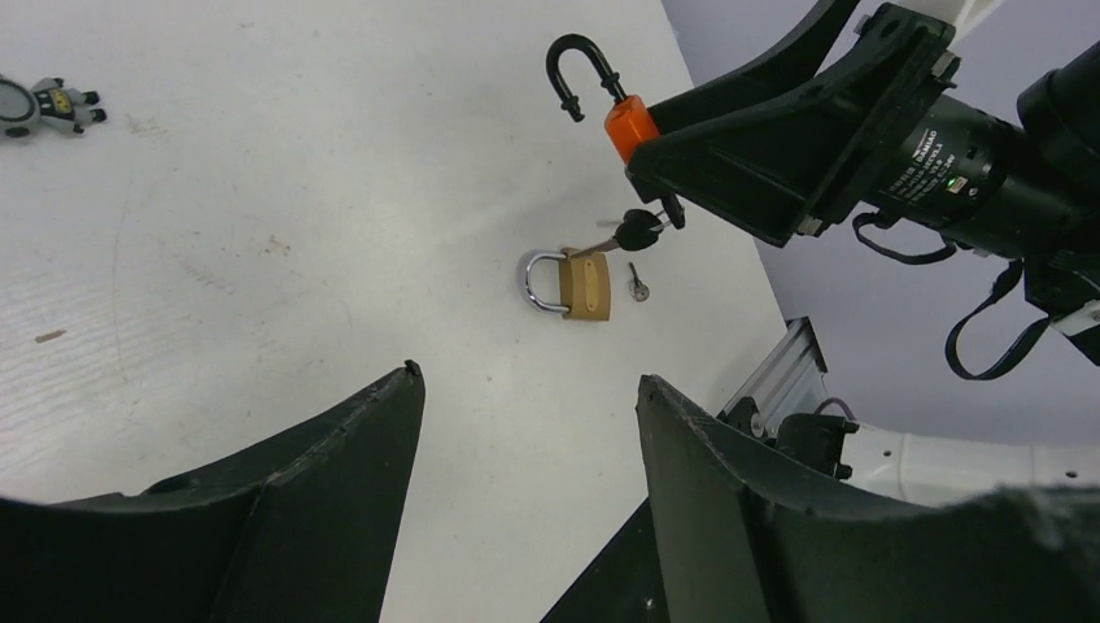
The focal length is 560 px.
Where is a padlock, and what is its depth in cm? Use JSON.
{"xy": [583, 273], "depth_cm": 52.2}
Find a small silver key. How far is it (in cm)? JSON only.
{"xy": [640, 291], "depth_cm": 59.4}
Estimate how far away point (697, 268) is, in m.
0.68
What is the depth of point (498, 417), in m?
0.46
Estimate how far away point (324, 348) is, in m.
0.38
